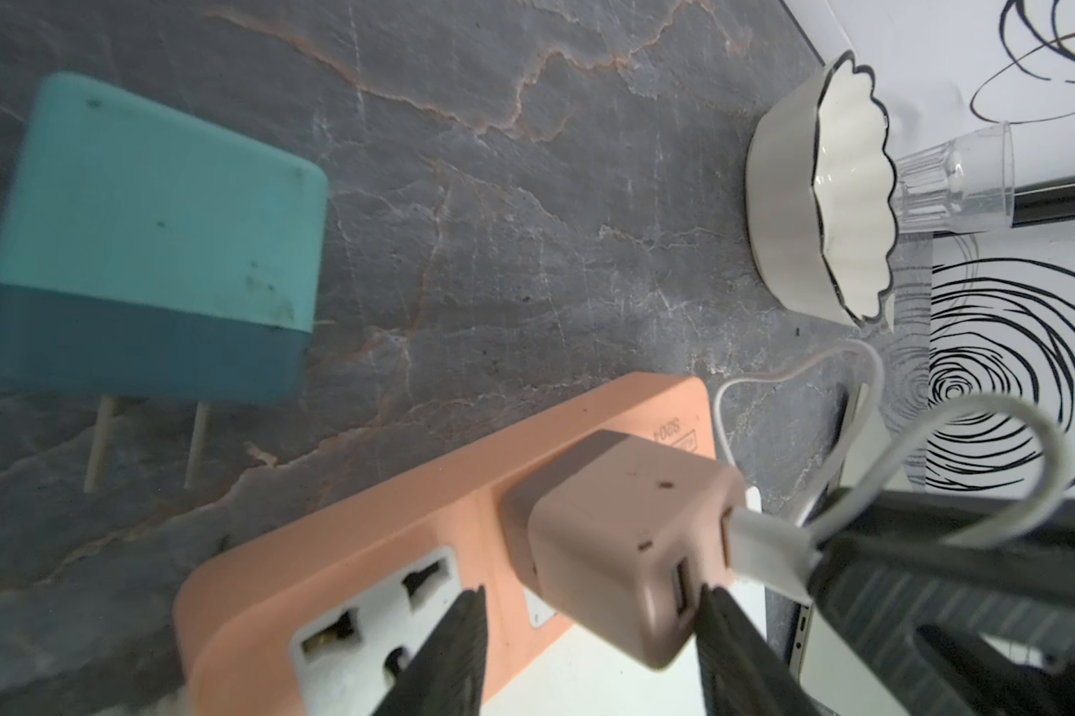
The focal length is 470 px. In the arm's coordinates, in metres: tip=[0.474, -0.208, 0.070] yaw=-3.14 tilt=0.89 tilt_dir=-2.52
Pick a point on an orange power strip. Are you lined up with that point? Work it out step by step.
Orange power strip: pixel (358, 536)
Spot straight below the gripper: (588, 608)
Gap right in the picture ≈ -0.032 m
Gap up in the picture ≈ 0.013 m
Picture right, in the arm's axes = (cos(yaw), sin(yaw)) = (cos(-3.14), sin(-3.14)) = (-1.000, -0.002)
Picture up, in the arm's axes = (-sin(yaw), cos(yaw)) = (0.002, -1.000)
Move = gap right · picture right + gap up · picture up = -0.032 · (-1.000, -0.002) + 0.013 · (0.002, -1.000) = (0.032, -0.013) m
Target = tip + move = (0.474, -0.208) + (0.032, -0.013) = (0.506, -0.221) m
Distance to move = √(0.032² + (-0.013)²) = 0.035 m
Lined up (within 0.02 m)? 0.035 ≥ 0.02, so no
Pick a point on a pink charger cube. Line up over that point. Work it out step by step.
Pink charger cube: pixel (634, 536)
Spot straight below the gripper: (588, 608)
Gap right in the picture ≈ 0.002 m
Gap up in the picture ≈ 0.016 m
Picture right, in the arm's axes = (cos(yaw), sin(yaw)) = (cos(-3.14), sin(-3.14)) = (-1.000, -0.002)
Picture up, in the arm's axes = (-sin(yaw), cos(yaw)) = (0.002, -1.000)
Move = gap right · picture right + gap up · picture up = 0.002 · (-1.000, -0.002) + 0.016 · (0.002, -1.000) = (-0.002, -0.016) m
Target = tip + move = (0.474, -0.208) + (-0.002, -0.016) = (0.472, -0.224) m
Distance to move = √((-0.002)² + (-0.016)²) = 0.016 m
Lined up before the move (within 0.02 m)? 0.016 < 0.02, so yes
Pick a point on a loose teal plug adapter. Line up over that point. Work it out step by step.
Loose teal plug adapter: pixel (156, 211)
Spot straight below the gripper: (588, 608)
Gap right in the picture ≈ -0.064 m
Gap up in the picture ≈ 0.071 m
Picture right, in the arm's axes = (cos(yaw), sin(yaw)) = (cos(-3.14), sin(-3.14)) = (-1.000, -0.002)
Picture up, in the arm's axes = (-sin(yaw), cos(yaw)) = (0.002, -1.000)
Move = gap right · picture right + gap up · picture up = -0.064 · (-1.000, -0.002) + 0.071 · (0.002, -1.000) = (0.064, -0.071) m
Target = tip + move = (0.474, -0.208) + (0.064, -0.071) = (0.538, -0.279) m
Distance to move = √(0.064² + (-0.071)²) = 0.096 m
Lined up before the move (within 0.02 m)? 0.096 ≥ 0.02, so no
